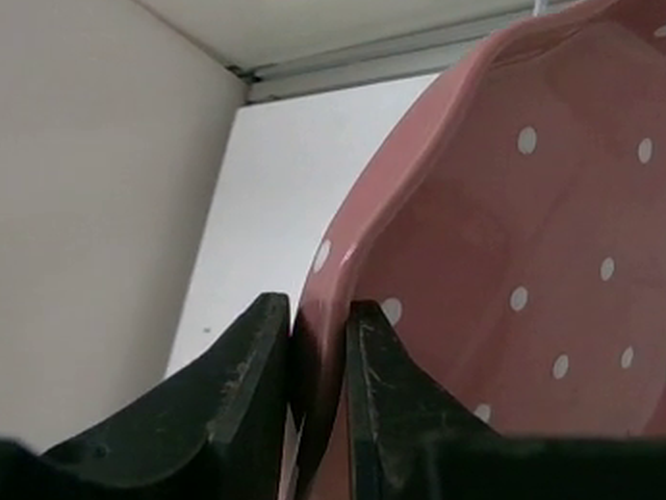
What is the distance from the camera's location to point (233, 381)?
0.099 meters

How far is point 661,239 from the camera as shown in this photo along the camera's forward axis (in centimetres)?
21.6

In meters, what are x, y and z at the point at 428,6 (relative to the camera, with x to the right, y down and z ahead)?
(0.081, -0.207, 0.631)

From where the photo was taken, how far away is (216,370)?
0.103 meters

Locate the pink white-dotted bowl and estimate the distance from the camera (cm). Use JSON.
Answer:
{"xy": [603, 272], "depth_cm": 20.3}

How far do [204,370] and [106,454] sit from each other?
0.102 feet

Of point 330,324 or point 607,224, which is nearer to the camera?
point 330,324

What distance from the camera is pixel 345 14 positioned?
0.670 meters

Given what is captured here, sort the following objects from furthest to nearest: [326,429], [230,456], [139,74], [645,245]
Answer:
1. [139,74]
2. [645,245]
3. [326,429]
4. [230,456]

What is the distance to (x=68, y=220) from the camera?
678mm

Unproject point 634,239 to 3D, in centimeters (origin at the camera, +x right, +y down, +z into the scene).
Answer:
(8.4, -0.3, 20.8)

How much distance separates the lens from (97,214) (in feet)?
2.299

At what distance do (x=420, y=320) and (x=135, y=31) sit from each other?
2.127 feet

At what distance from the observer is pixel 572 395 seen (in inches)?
8.02

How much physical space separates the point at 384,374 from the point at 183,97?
0.717 m

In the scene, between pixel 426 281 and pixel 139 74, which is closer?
pixel 426 281

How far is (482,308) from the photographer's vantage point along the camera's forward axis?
0.177 m

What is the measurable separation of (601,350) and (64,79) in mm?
591
